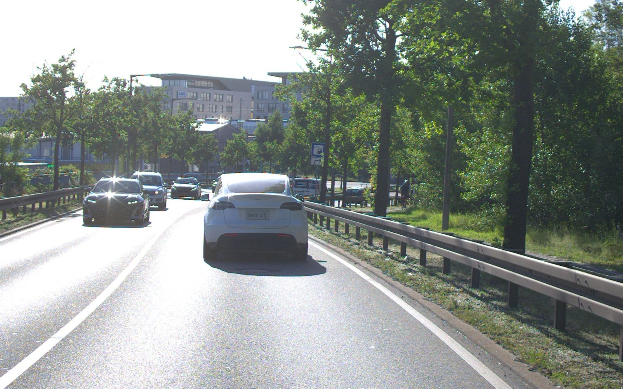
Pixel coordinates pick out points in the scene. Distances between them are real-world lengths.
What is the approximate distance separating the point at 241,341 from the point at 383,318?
2.21 metres

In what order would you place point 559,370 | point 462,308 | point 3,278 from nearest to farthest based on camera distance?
point 559,370 < point 462,308 < point 3,278

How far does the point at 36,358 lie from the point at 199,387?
76.1 inches

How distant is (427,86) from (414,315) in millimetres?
15911

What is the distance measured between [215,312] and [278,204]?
6824mm

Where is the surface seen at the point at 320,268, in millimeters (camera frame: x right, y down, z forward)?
(193, 1310, 18708)

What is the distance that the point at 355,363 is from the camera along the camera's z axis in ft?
30.3

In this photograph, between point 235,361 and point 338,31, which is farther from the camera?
point 338,31

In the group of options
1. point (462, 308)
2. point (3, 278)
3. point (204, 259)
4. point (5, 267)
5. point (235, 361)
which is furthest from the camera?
point (204, 259)

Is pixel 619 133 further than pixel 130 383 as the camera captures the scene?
Yes

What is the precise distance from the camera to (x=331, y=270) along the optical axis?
1836cm

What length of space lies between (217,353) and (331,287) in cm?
602

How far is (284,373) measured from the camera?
342 inches

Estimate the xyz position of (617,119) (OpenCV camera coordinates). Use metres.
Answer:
(8.80, -2.03, 31.74)

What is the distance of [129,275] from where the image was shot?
17080mm

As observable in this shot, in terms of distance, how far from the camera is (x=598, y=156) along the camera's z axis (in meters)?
30.3

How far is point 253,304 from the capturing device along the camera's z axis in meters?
13.3

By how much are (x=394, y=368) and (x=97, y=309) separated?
15.8ft

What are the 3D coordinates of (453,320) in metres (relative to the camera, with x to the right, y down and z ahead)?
(1.52, 1.37, 11.78)

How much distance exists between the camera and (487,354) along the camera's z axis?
9716mm

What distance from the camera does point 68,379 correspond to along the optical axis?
8364mm

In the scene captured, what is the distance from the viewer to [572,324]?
10.7 metres
